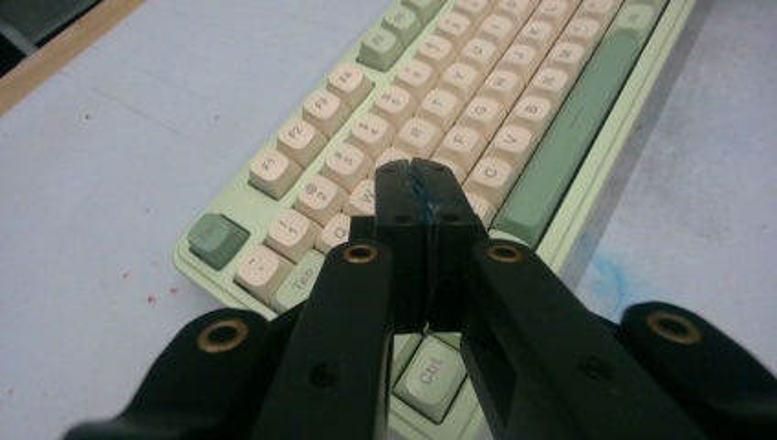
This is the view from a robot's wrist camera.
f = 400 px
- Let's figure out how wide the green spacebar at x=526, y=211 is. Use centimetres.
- 1.8 centimetres.
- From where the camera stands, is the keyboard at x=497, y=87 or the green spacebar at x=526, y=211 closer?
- The green spacebar.
